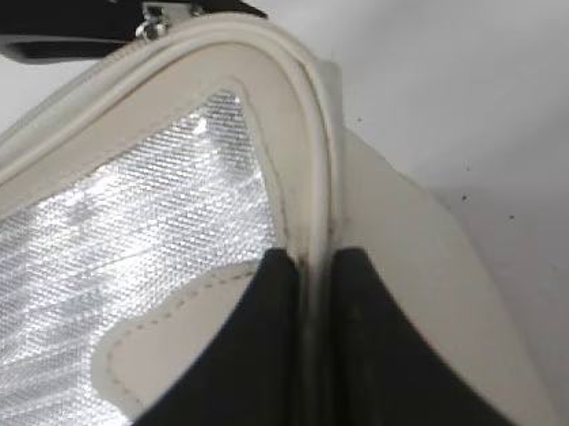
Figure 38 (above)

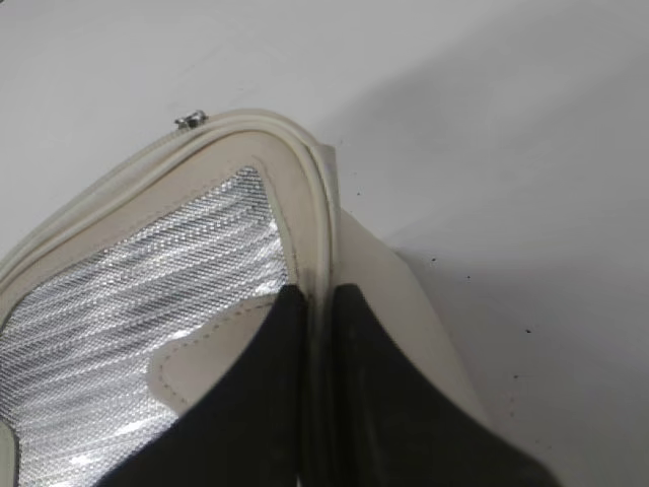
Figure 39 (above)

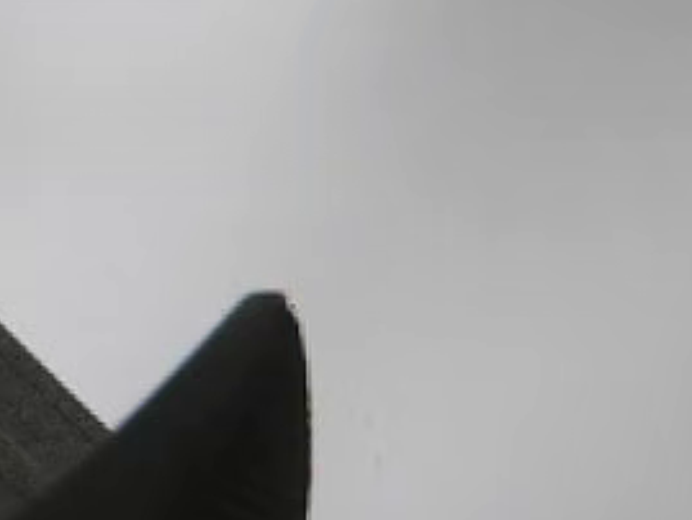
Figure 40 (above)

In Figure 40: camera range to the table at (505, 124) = 8.6 inches
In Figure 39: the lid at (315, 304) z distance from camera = 4.4 inches
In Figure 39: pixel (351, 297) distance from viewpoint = 4.3 inches
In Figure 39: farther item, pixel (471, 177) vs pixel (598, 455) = Pixel (471, 177)
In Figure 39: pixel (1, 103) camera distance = 16.0 inches
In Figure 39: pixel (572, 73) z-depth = 8.3 inches
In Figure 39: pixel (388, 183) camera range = 9.1 inches
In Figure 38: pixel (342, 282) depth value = 4.1 inches
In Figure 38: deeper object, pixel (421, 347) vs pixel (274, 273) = Pixel (274, 273)
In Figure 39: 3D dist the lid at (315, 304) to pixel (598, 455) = 4.7 inches
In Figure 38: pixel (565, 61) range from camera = 8.1 inches
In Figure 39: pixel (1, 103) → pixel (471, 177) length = 15.1 inches
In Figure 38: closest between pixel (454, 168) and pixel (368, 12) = Pixel (454, 168)
